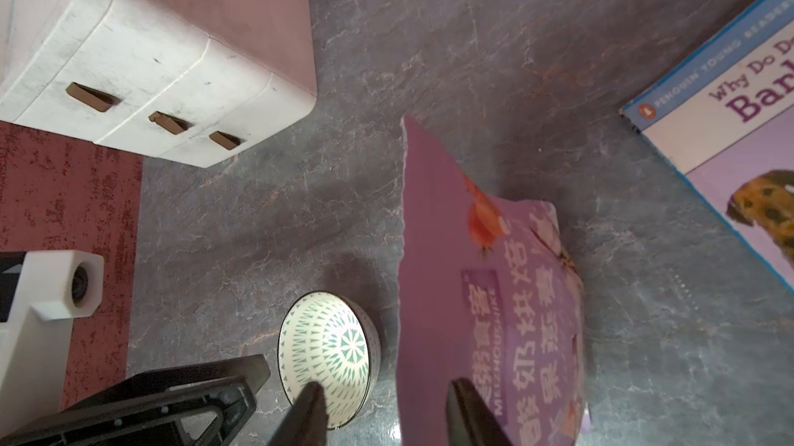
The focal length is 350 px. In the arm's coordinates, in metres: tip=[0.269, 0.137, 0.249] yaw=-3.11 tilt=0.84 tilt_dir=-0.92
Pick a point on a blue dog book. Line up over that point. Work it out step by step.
Blue dog book: pixel (778, 113)
Where the gripper would land: (399, 393)
Gap right in the image ≈ 0.154 m
Gap up in the image ≈ 0.127 m
Image right, in the arm's axes = (cos(yaw), sin(yaw)) = (cos(-3.11), sin(-3.11)) = (-1.000, -0.032)
Image up, in the arm's axes = (-sin(yaw), cos(yaw)) = (0.032, -1.000)
Move = gap right * image right + gap up * image up = 0.154 * (-1.000, -0.032) + 0.127 * (0.032, -1.000) = (-0.150, -0.132) m
Goal = tip + move = (0.269, 0.137) + (-0.150, -0.132) = (0.119, 0.005) m
Length of the move = sqrt((-0.150)^2 + (-0.132)^2) = 0.200 m
Already lined up (within 0.02 m)? 0.200 >= 0.02, so no
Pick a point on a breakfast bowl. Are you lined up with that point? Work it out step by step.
Breakfast bowl: pixel (327, 355)
Where the gripper would land: (399, 393)
Gap right in the image ≈ -0.218 m
Gap up in the image ≈ -0.051 m (measured in the arm's xy plane; from this camera angle, the point appears above the landing spot)
Image right, in the arm's axes = (cos(yaw), sin(yaw)) = (cos(-3.11), sin(-3.11)) = (-1.000, -0.032)
Image up, in the arm's axes = (-sin(yaw), cos(yaw)) = (0.032, -1.000)
Move = gap right * image right + gap up * image up = -0.218 * (-1.000, -0.032) + (-0.051) * (0.032, -1.000) = (0.216, 0.058) m
Goal = tip + move = (0.269, 0.137) + (0.216, 0.058) = (0.485, 0.195) m
Length of the move = sqrt(0.216^2 + 0.058^2) = 0.224 m
Lined up (within 0.02 m)? 0.224 >= 0.02, so no
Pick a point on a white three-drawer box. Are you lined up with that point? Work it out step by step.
White three-drawer box: pixel (135, 33)
Where the gripper would land: (399, 393)
Gap right in the image ≈ -0.272 m
Gap up in the image ≈ 0.221 m
Image right, in the arm's axes = (cos(yaw), sin(yaw)) = (cos(-3.11), sin(-3.11)) = (-1.000, -0.032)
Image up, in the arm's axes = (-sin(yaw), cos(yaw)) = (0.032, -1.000)
Move = gap right * image right + gap up * image up = -0.272 * (-1.000, -0.032) + 0.221 * (0.032, -1.000) = (0.279, -0.212) m
Goal = tip + move = (0.269, 0.137) + (0.279, -0.212) = (0.548, -0.075) m
Length of the move = sqrt(0.279^2 + (-0.212)^2) = 0.350 m
Lined up (within 0.02 m)? 0.350 >= 0.02, so no
